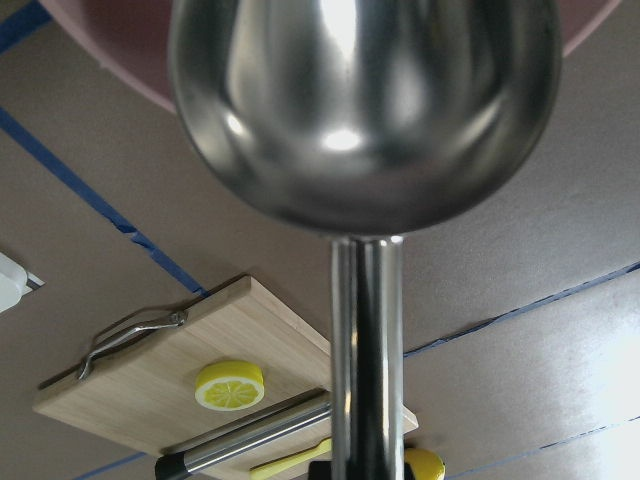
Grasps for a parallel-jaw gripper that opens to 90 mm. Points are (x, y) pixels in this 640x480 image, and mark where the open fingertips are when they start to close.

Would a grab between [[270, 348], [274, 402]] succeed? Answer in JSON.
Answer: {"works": false, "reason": "slips"}

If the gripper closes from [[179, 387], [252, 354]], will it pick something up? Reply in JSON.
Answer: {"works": false, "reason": "slips"}

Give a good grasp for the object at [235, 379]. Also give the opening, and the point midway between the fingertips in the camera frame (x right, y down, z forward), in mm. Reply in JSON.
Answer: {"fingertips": [[183, 384], [274, 378]], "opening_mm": 79, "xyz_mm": [-81, 127, 410]}

